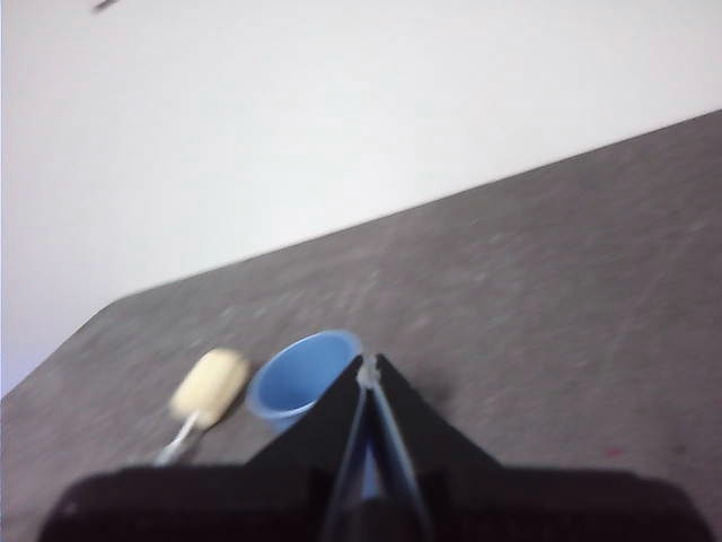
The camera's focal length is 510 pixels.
Camera distance of the point at (483,172) (centimetres)? Round it. Reply in plain English.
That's 78 centimeters.
Estimate how far from the lens the point at (552,174) is. (Unit: centimetres) Round it. Reply in plain English.
About 71 centimeters.
how far away is the point at (483,172) from the point at (357,178)
(Unit: centimetres) Round it. Reply in plain English.
Around 20 centimeters.
Tell me the distance from the camera to the point at (536,17). (Unit: centimetres) Round it. Reply in plain English.
It's about 65 centimeters away.
Is the point at (94,276) further back in the scene than the point at (357,178)? Reply YES or NO.
YES.
